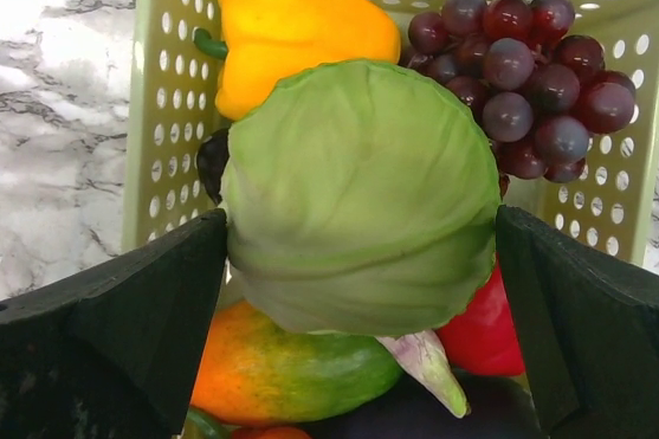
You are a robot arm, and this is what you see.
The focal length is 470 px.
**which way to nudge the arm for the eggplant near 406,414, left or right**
Right

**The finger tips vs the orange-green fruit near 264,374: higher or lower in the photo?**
Higher

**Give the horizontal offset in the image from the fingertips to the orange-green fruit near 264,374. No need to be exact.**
Left: 0.05 m

